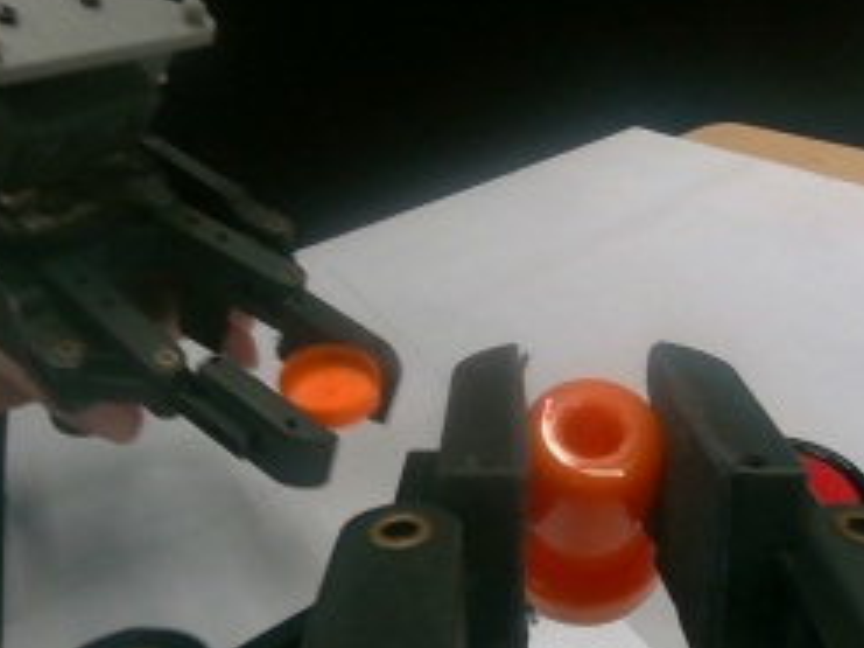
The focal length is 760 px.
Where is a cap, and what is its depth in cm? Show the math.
Location: (327, 380)
Endpoints: (278, 387), (383, 387)
Size in pixels = 383 − 278 = 105 px
Actual size ≈ 2.7 cm
Depth = focal length × actual size ÷ size in pixels = 760 × 2.7 ÷ 105 = 19.5 cm
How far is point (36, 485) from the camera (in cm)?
35.1
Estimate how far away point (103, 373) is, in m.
0.19
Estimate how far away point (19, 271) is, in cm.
18.5
